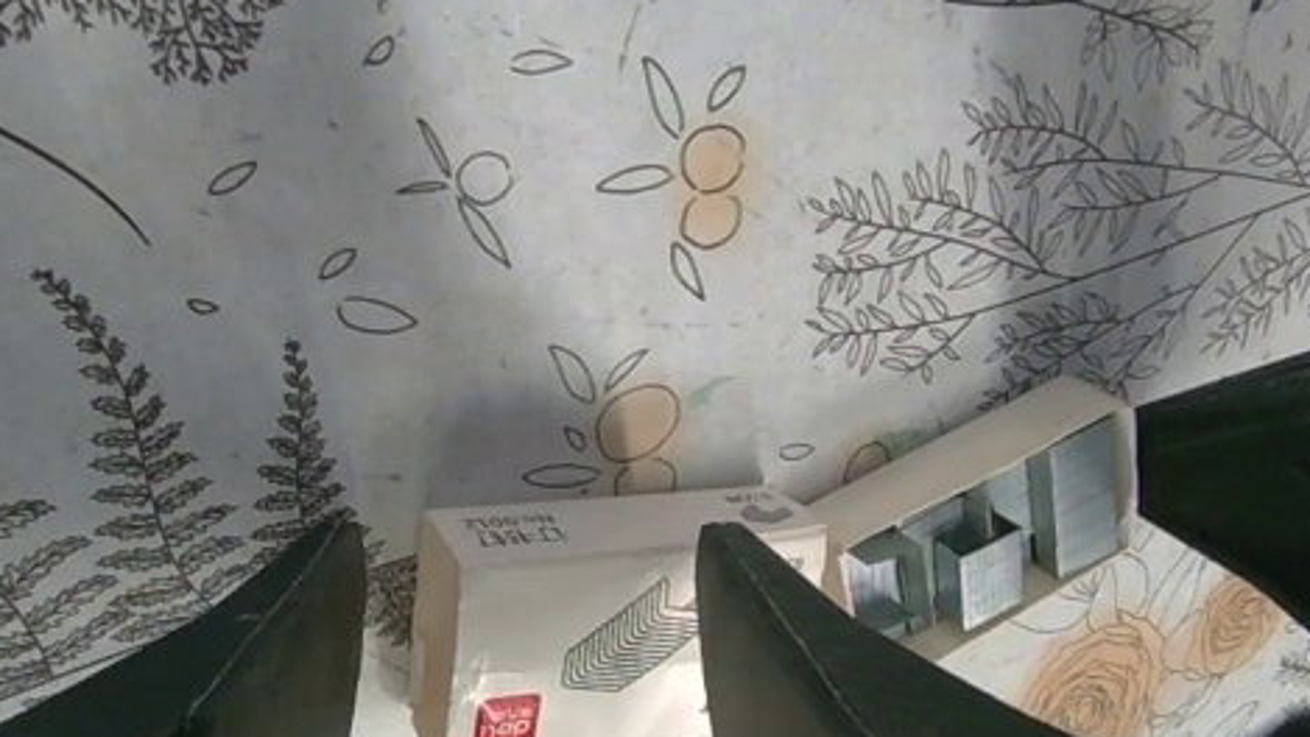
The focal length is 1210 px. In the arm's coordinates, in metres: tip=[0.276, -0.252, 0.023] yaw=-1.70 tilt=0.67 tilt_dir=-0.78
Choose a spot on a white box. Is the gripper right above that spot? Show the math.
White box: pixel (560, 654)
Where the gripper would land: (533, 530)
Error right in the picture ≈ 0.001 m
Error up in the picture ≈ -0.016 m
Picture right, in the arm's axes = (cos(yaw), sin(yaw)) = (cos(-1.70), sin(-1.70)) = (-0.129, -0.992)
Picture up, in the arm's axes = (-sin(yaw), cos(yaw)) = (0.992, -0.129)
Move = error right * picture right + error up * picture up = 0.001 * (-0.129, -0.992) + (-0.016) * (0.992, -0.129) = (-0.016, 0.001) m
Target = tip + move = (0.276, -0.252) + (-0.016, 0.001) = (0.260, -0.251) m
Length of the move = sqrt((-0.016)^2 + 0.001^2) = 0.016 m
Lined up (within 0.02 m)? 0.016 < 0.02, so yes
